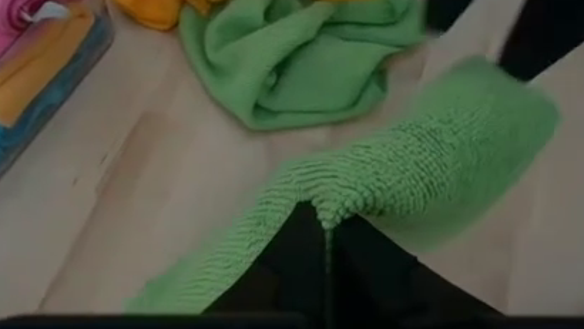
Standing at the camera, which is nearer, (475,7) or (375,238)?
(375,238)

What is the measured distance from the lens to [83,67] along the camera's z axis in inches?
13.32

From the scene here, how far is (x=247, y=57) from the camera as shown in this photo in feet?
1.047

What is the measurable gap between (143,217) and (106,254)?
0.033 m

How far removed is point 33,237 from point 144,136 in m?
0.099

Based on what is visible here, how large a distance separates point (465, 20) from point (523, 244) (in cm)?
18.5

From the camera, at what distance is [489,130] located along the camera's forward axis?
0.478 ft

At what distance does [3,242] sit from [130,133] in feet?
0.357

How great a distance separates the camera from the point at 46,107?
0.322 metres

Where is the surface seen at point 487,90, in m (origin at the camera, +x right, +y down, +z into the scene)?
(0.067, -0.025, 0.158)

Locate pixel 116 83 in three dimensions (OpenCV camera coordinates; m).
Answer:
(-0.134, -0.062, 0.346)

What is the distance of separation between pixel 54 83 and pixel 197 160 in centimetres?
11.3

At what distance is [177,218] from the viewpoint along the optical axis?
0.313 metres

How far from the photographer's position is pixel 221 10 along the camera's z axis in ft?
1.145

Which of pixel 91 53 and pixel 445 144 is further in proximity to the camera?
pixel 91 53

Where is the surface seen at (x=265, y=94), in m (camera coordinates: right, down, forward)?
(-0.019, -0.050, 0.328)

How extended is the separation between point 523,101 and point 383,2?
0.220 m

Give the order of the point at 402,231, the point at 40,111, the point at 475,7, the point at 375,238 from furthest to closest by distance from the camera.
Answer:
1. the point at 475,7
2. the point at 40,111
3. the point at 402,231
4. the point at 375,238

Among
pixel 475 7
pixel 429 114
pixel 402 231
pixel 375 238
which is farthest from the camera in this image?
pixel 475 7

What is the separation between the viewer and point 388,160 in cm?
12.1

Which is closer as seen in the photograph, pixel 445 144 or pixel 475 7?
pixel 445 144

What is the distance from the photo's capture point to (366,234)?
8.6 cm

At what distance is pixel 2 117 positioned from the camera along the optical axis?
0.946 ft
